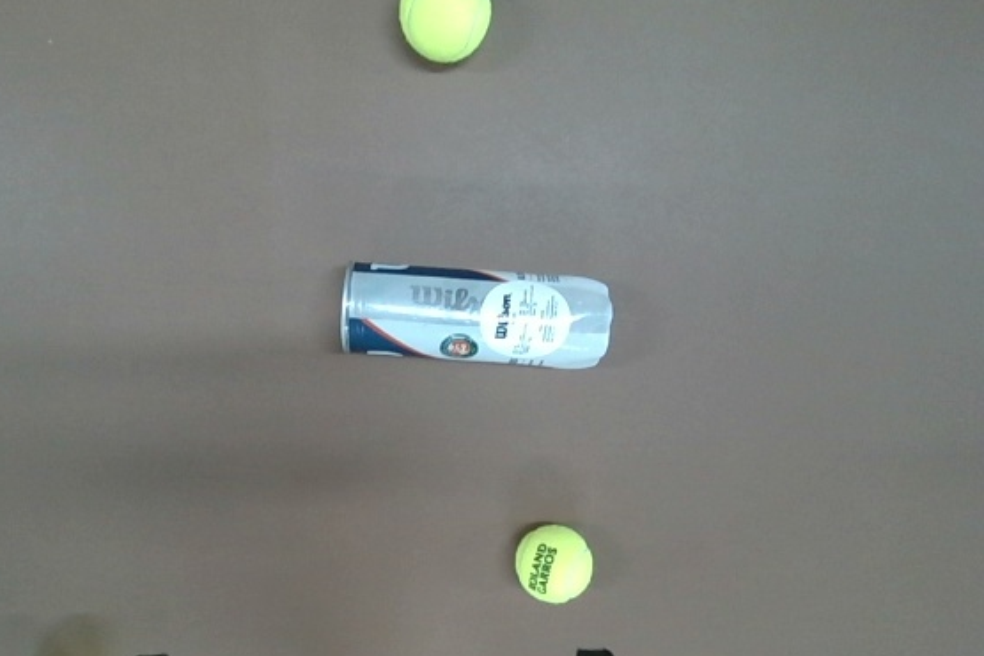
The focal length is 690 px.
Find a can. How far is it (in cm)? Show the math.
Location: (403, 309)
Opposite edges: (343, 307), (611, 324)
Apparent size = √((611 − 343)² + (324 − 307)²) = 269 px
Actual size ≈ 20.9 cm
Depth = focal length × actual size / apparent size = 690 × 20.9 / 269 = 53.6 cm
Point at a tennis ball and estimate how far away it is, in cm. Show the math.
Location: (445, 20)
Opposite edges: (401, 24), (488, 24)
Apparent size = 488 − 401 = 87 px
Actual size ≈ 6.4 cm
Depth = focal length × actual size / apparent size = 690 × 6.4 / 87 = 50.8 cm
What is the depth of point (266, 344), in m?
0.61
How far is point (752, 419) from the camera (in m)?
0.62
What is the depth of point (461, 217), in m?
0.58
